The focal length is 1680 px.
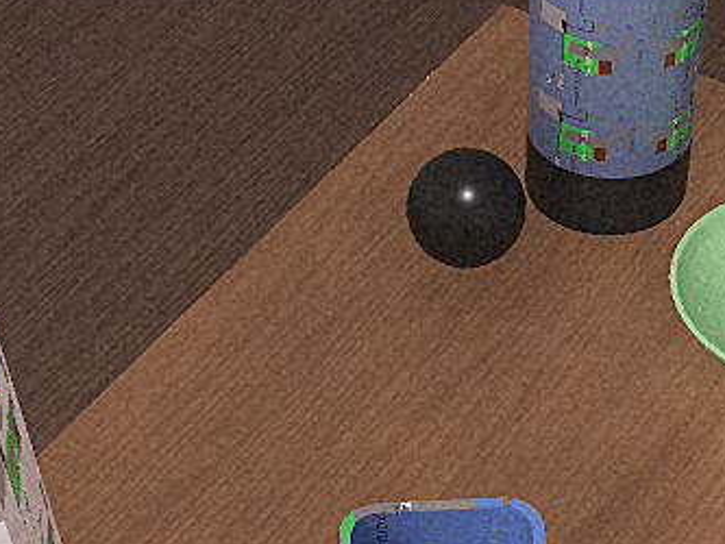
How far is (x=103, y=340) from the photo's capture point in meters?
2.104

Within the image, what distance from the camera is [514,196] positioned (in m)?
0.848

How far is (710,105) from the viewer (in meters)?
0.965

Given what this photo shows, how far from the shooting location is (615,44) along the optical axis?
0.807 metres
